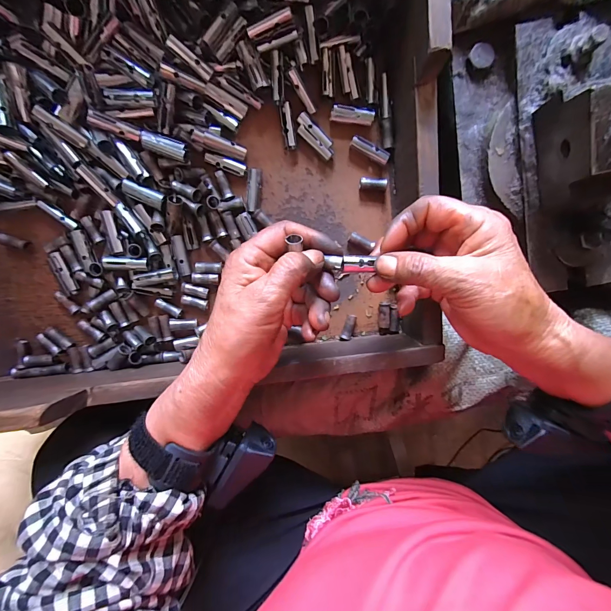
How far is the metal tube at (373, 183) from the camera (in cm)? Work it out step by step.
Opposite edges: (359, 183), (387, 185)
Real size: about 2.6 cm
Size in pixels = sqrt((387 - 359)^2 + (185 - 183)^2) = 28 px
Focal length: about 330 px
Distance from the camera = focal length * real size / size in pixels = 330 * 2.6 / 28 = 30.6 cm
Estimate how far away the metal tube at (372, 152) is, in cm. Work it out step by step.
Opposite edges: (351, 140), (388, 161)
Real size: about 3.8 cm
Size in pixels = sqrt((388 - 351)^2 + (161 - 140)^2) = 43 px
Distance from the camera = focal length * real size / size in pixels = 330 * 3.8 / 43 = 29.2 cm
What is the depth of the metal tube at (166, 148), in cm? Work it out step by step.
Opposite edges: (139, 138), (187, 154)
Real size: about 4.1 cm
Size in pixels = sqrt((187 - 139)^2 + (154 - 138)^2) = 51 px
Distance from the camera = focal length * real size / size in pixels = 330 * 4.1 / 51 = 26.5 cm
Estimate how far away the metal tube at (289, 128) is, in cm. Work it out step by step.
Opposite edges: (284, 100), (293, 150)
Real size: about 4.4 cm
Size in pixels = sqrt((293 - 284)^2 + (150 - 100)^2) = 51 px
Distance from the camera = focal length * real size / size in pixels = 330 * 4.4 / 51 = 28.5 cm
